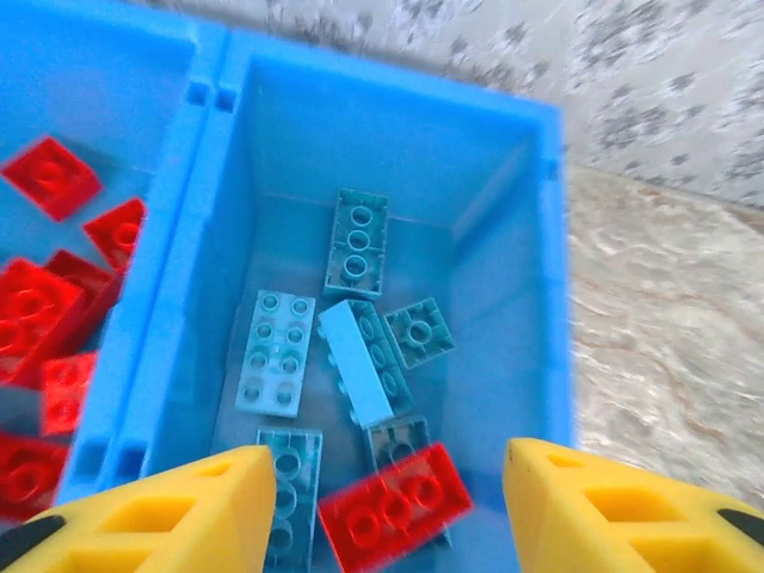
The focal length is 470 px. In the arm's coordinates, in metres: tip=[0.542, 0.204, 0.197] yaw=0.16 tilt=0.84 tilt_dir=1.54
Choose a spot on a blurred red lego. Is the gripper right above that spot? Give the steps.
Blurred red lego: at (396, 507)
Where the gripper would land: (323, 471)
Error right in the image ~ 0.031 m
Error up in the image ~ -0.017 m
Image right, in the arm's axes = (cos(yaw), sin(yaw)) = (cos(0.16), sin(0.16)) = (0.987, 0.159)
Image up, in the arm's axes = (-sin(yaw), cos(yaw)) = (-0.159, 0.987)
Move = error right * image right + error up * image up = 0.031 * (0.987, 0.159) + (-0.017) * (-0.159, 0.987) = (0.033, -0.012) m
Target = tip + move = (0.542, 0.204) + (0.033, -0.012) = (0.575, 0.192) m
Distance to move = sqrt(0.033**2 + (-0.012)**2) = 0.035 m
Lined up (within 0.02 m)? 0.035 >= 0.02, so no
